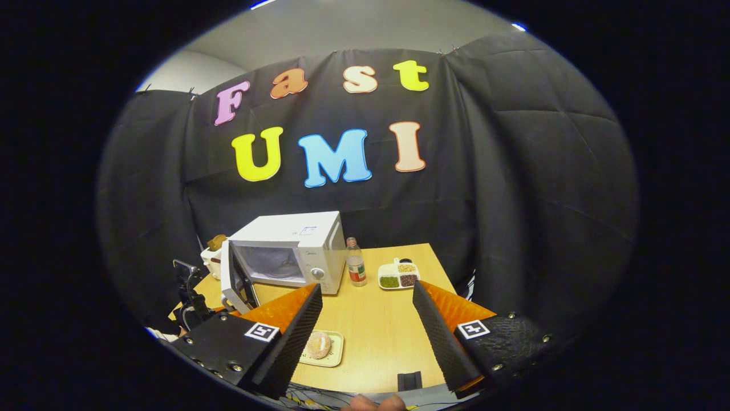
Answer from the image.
Can you tell if the spot at <379, 279> is closer to the camera than the food @ <318, 344>?
No.
Estimate how far from the lens the spot at <286, 181> is. Reply in plain English.
875 mm from the camera.
Please determine how far apart the food @ <318, 344> and the spot at <310, 270> are. Reply in plain English.
Around 259 mm, point to point.
What distance separates the spot at <228, 236> from the camera? Reply in plain English.
The camera is 910 mm from the spot at <228, 236>.
Tell me the distance from the viewpoint to the spot at <378, 120>. Reply in plain English.
814 mm or so.
Could you figure out which of the spot at <394, 123> and the spot at <310, 270> is farther away? Reply in plain English.
The spot at <394, 123> is more distant.
How far is the spot at <370, 137> from where the picture was taken? Reply in plain English.
Estimated at 837 mm.
